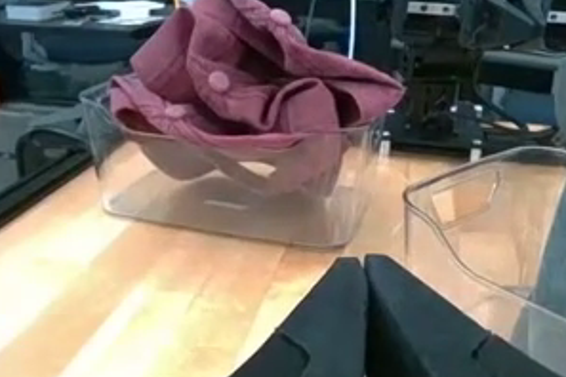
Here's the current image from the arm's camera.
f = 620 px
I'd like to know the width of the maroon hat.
Around 19.3 cm, I'd say.
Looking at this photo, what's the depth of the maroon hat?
It's 50.0 cm away.
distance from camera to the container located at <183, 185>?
Close to 54.1 cm.
